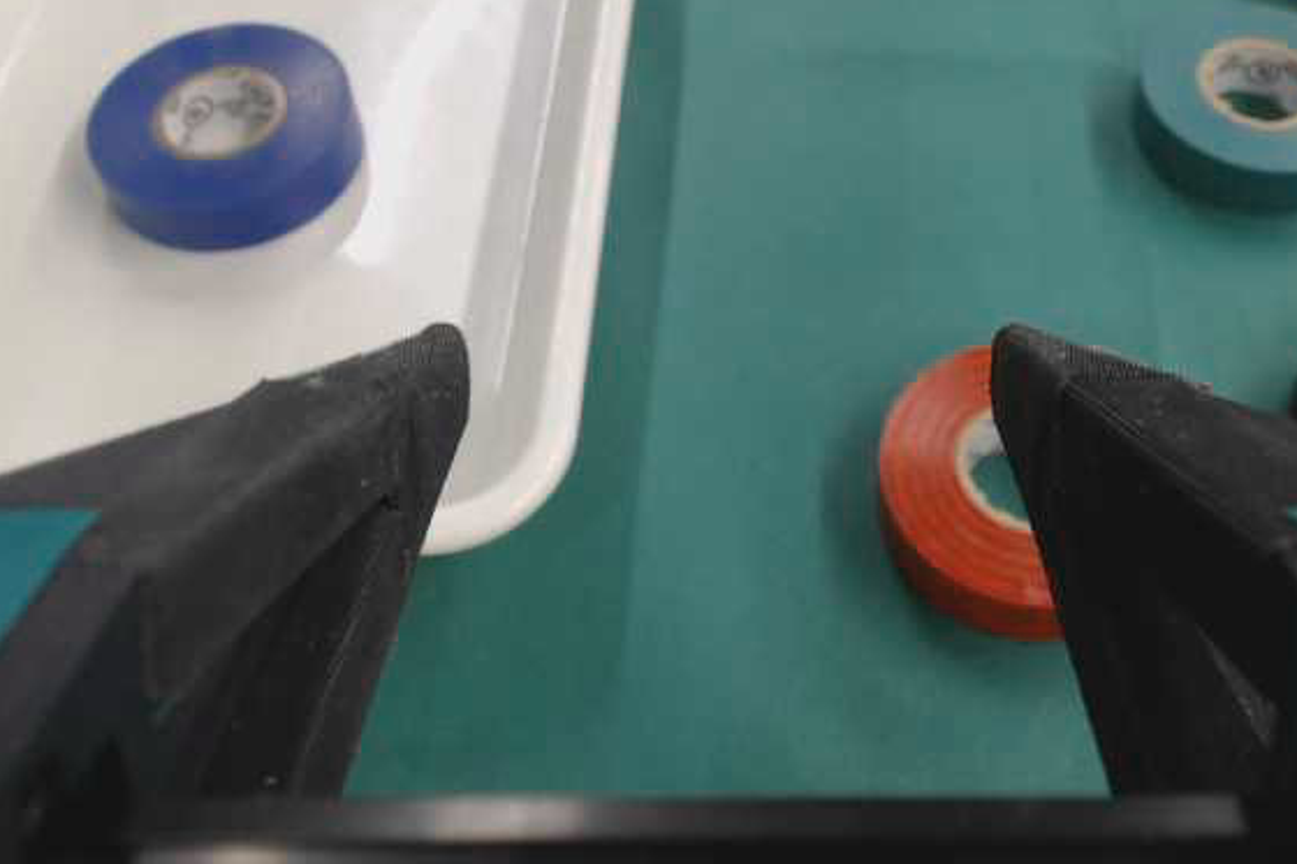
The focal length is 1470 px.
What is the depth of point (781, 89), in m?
0.460
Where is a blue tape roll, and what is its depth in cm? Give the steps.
Location: (225, 140)
Edges: (102, 178), (351, 95)
Size in pixels = √((351 − 102)² + (178 − 95)²) = 262 px
Real size ≈ 7.2 cm
Distance = focal length × real size / size in pixels = 1470 × 7.2 / 262 = 40.4 cm
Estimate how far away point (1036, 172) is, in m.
0.438
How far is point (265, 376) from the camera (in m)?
0.393
